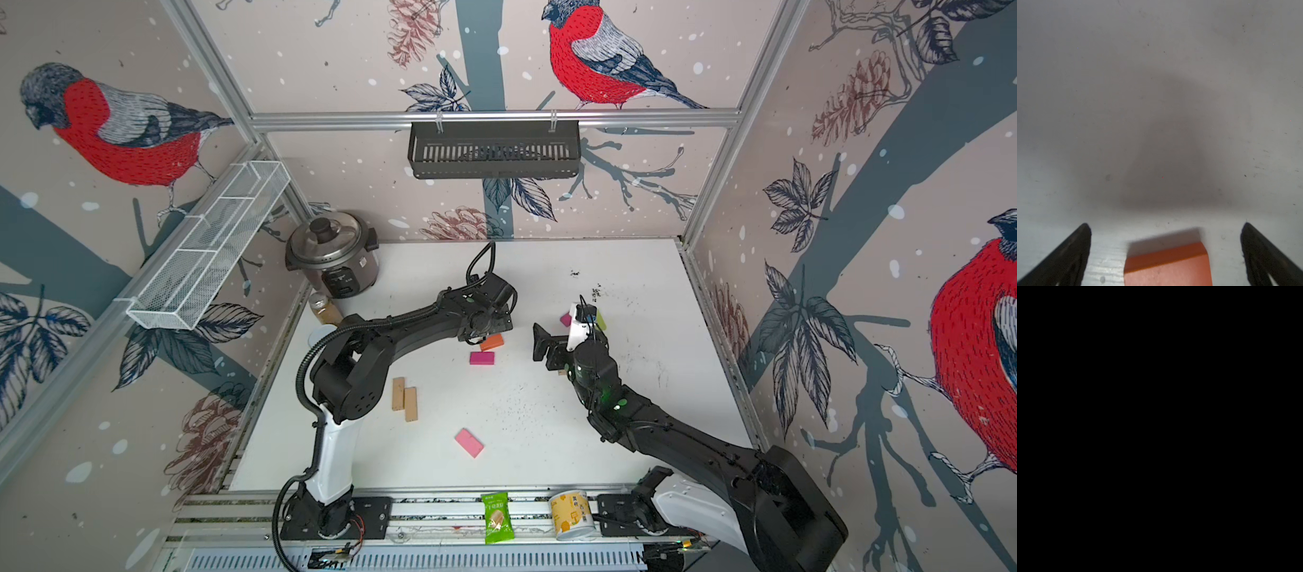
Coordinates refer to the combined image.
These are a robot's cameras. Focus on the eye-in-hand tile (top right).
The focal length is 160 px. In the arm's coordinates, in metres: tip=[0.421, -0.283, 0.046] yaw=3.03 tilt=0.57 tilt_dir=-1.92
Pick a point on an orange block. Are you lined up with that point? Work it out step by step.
Orange block: pixel (1168, 267)
Where the gripper would land: (1158, 212)
Error right in the image ≈ 0.005 m
Error up in the image ≈ -0.031 m
Image right, in the arm's axes = (cos(yaw), sin(yaw)) = (cos(3.03), sin(3.03)) = (-0.994, 0.111)
Image up, in the arm's axes = (-sin(yaw), cos(yaw)) = (-0.111, -0.994)
Move = error right * image right + error up * image up = 0.005 * (-0.994, 0.111) + (-0.031) * (-0.111, -0.994) = (-0.002, 0.031) m
New position = tip + move = (0.421, -0.283) + (-0.002, 0.031) = (0.419, -0.252) m
Distance to move = sqrt((-0.002)^2 + 0.031^2) = 0.031 m
Lined up (within 0.02 m)? 0.031 >= 0.02, so no
